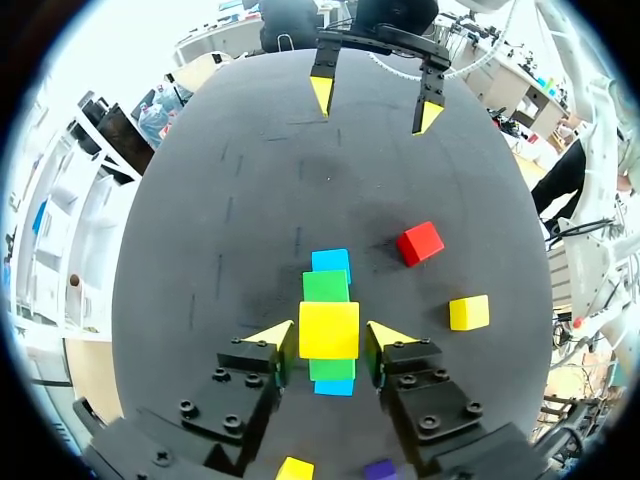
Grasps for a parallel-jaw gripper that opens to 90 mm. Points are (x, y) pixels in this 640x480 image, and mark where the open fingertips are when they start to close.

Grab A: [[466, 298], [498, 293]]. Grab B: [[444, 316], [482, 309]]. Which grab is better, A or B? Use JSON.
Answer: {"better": "B", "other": "finger_hits_object"}

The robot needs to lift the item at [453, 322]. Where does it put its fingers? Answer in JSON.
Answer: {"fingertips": [[448, 337], [475, 288]]}

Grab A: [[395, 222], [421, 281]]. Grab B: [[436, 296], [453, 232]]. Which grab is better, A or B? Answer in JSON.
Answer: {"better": "A", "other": "misses"}

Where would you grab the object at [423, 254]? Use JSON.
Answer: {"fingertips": [[395, 217], [432, 279]]}

